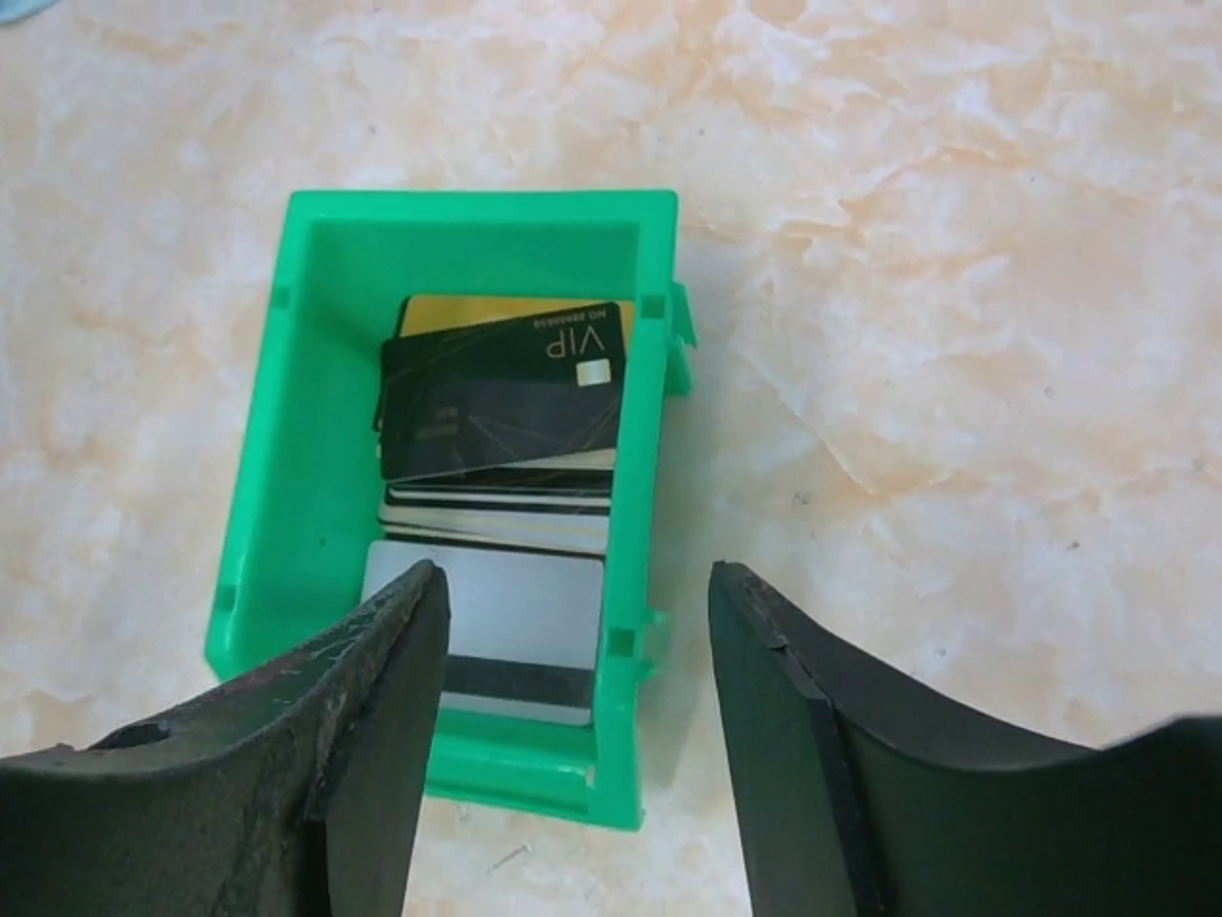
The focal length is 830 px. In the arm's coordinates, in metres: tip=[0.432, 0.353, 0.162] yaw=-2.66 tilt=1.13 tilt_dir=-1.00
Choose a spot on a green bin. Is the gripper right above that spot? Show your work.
Green bin: at (463, 211)
Where the gripper would land: (631, 608)
Gap right in the image ~ -0.046 m
Gap up in the image ~ 0.111 m
Image right, in the arm's axes = (cos(yaw), sin(yaw)) = (cos(-2.66), sin(-2.66)) = (-0.886, -0.463)
Image up, in the arm's axes = (-sin(yaw), cos(yaw)) = (0.463, -0.886)
Move = gap right * image right + gap up * image up = -0.046 * (-0.886, -0.463) + 0.111 * (0.463, -0.886) = (0.092, -0.077) m
Target = tip + move = (0.432, 0.353) + (0.092, -0.077) = (0.524, 0.276) m
Distance to move = sqrt(0.092**2 + (-0.077)**2) = 0.120 m
Lined up (within 0.02 m)? 0.120 >= 0.02, so no
